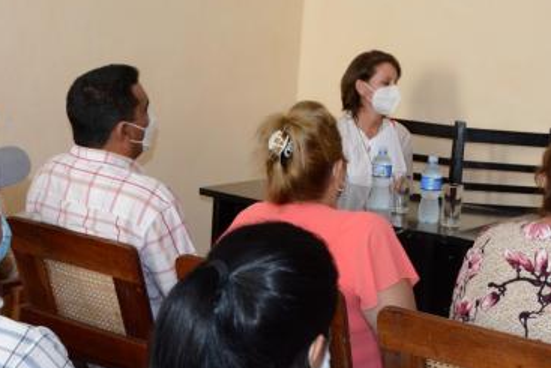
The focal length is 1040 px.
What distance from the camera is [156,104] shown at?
4.67 meters

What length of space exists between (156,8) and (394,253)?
252 cm

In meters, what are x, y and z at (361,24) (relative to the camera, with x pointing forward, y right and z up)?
(5.22, 0.43, 0.81)

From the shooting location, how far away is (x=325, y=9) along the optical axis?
5357 millimetres

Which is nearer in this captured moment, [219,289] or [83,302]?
[219,289]

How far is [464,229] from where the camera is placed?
3369 mm

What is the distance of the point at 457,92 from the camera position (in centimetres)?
490

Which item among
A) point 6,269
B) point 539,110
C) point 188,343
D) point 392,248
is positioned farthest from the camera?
point 539,110

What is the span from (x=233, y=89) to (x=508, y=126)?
1337mm

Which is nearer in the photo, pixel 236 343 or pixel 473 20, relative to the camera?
pixel 236 343

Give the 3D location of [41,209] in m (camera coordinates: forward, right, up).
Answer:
(2.79, -0.61, -0.06)

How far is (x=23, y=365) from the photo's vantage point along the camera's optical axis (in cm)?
158

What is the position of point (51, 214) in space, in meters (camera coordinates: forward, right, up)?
(2.76, -0.58, -0.08)

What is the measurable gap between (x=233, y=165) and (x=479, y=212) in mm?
1764

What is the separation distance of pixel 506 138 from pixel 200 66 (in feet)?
4.85

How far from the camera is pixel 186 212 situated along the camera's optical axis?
498 cm

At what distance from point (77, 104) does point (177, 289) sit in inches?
65.0

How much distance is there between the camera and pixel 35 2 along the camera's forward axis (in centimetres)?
406

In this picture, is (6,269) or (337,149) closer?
(337,149)

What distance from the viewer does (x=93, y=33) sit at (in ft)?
14.1

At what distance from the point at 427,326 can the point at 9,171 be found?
103cm

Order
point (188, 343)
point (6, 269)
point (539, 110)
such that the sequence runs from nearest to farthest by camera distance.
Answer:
point (188, 343) < point (6, 269) < point (539, 110)

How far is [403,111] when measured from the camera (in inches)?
200
